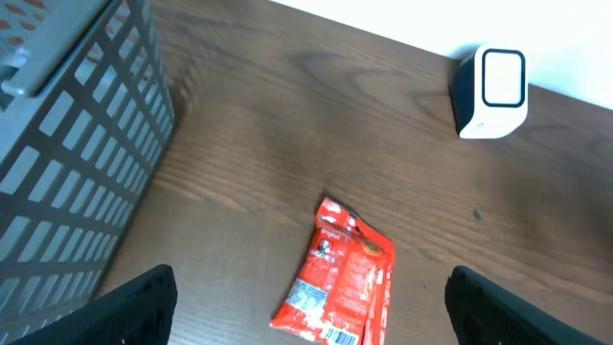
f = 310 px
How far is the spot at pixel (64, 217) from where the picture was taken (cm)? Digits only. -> 21.6
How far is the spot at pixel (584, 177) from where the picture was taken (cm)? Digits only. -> 51.5
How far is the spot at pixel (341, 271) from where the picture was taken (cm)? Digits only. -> 37.2
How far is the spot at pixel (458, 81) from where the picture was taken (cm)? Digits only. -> 49.5
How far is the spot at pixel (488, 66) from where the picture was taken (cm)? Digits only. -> 44.5
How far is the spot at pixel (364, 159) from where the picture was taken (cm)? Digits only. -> 46.2
